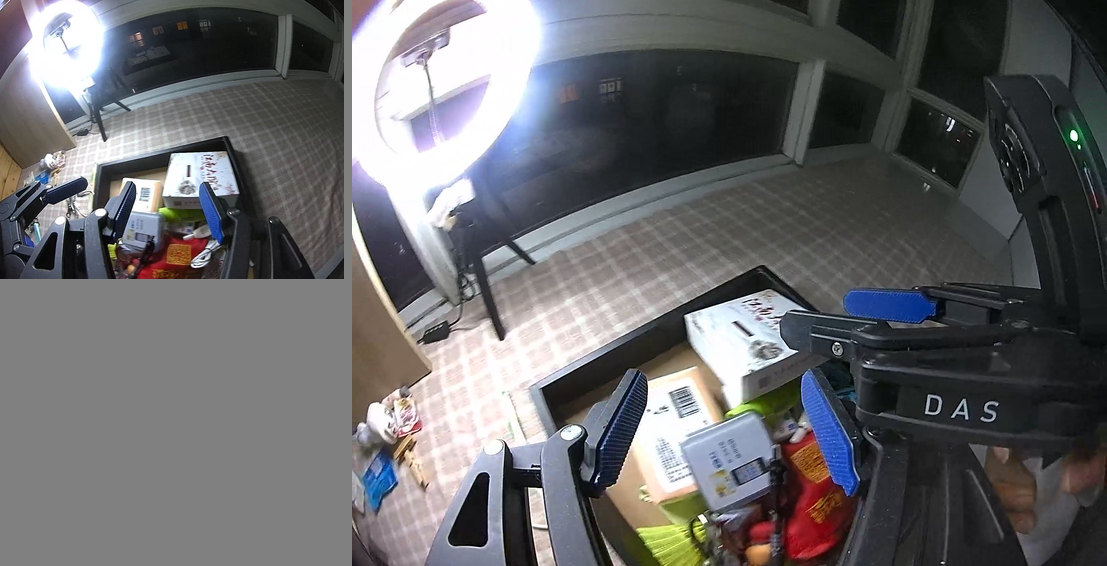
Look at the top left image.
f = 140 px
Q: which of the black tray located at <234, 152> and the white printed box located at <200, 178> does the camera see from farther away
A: In terms of distance to the camera, between the black tray located at <234, 152> and the white printed box located at <200, 178> the larger belongs to the black tray.
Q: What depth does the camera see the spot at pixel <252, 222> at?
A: From the lens, the spot at pixel <252, 222> is about 0.065 m away.
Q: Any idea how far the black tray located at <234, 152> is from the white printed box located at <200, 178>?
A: Going straight from the black tray located at <234, 152> to the white printed box located at <200, 178> covers 0.096 m.
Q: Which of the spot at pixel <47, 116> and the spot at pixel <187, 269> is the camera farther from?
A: Of the two, the spot at pixel <47, 116> and the spot at pixel <187, 269>, the farther is the spot at pixel <47, 116>.
